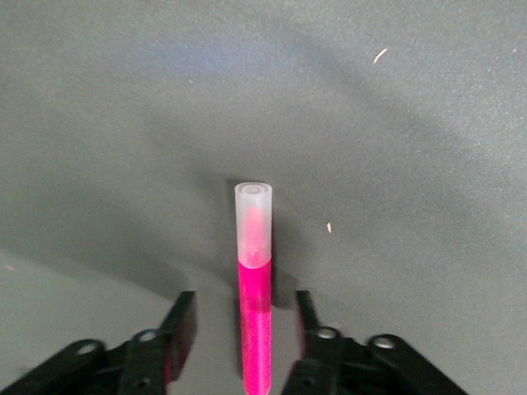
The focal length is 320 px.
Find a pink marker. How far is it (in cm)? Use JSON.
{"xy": [253, 195], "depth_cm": 12.9}
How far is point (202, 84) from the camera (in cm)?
12.3
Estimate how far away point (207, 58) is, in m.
0.119
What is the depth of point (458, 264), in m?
0.147
